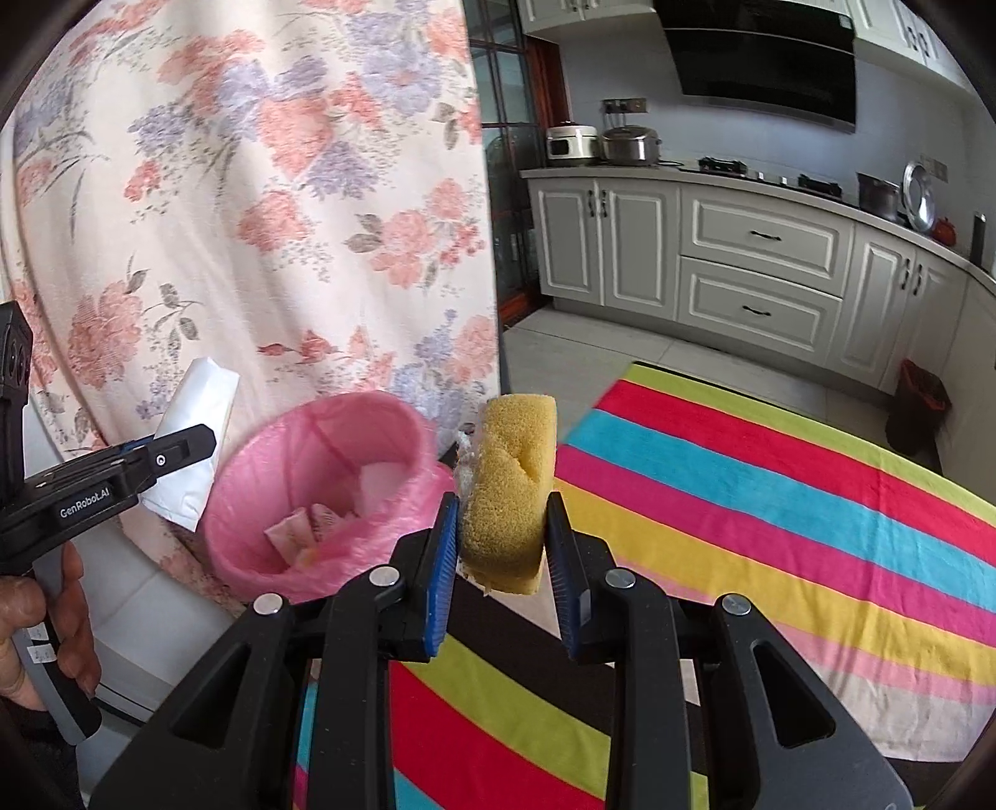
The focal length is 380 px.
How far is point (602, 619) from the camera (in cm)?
6.8
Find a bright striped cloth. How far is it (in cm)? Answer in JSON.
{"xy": [710, 490], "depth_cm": 31.6}
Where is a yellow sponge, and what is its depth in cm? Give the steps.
Location: (516, 451)
Endpoints: (472, 486), (547, 497)
Span in pixels = sqrt((547 - 472)^2 + (497 - 486)^2) = 76 px
Actual span: about 2.3 cm
Depth = focal length * actual span / span in pixels = 380 * 2.3 / 76 = 11.5 cm
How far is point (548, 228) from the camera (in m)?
1.778
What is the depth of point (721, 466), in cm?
33.4
